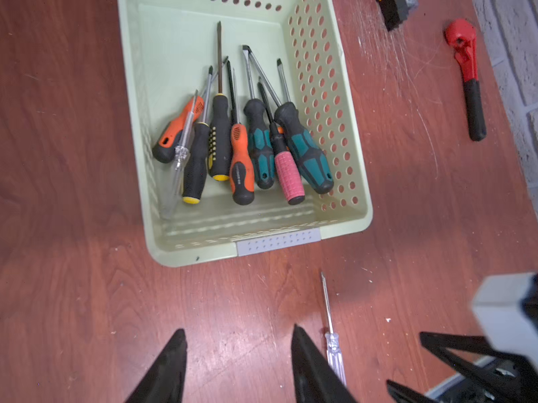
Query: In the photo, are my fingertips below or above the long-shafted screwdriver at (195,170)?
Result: The fingertips appear below the long-shafted screwdriver at (195,170) in the photo.
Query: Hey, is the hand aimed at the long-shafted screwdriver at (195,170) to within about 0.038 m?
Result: No
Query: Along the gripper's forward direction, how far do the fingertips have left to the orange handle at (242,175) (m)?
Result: About 0.159 m, forward only.
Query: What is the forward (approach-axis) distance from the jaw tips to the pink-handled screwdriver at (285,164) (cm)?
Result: It's 18.2 cm.
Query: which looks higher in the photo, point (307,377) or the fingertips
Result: The fingertips are higher in the photo.
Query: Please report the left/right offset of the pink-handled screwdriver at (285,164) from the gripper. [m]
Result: Just about 0.048 m right.
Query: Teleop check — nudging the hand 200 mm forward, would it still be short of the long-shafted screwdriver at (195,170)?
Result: No
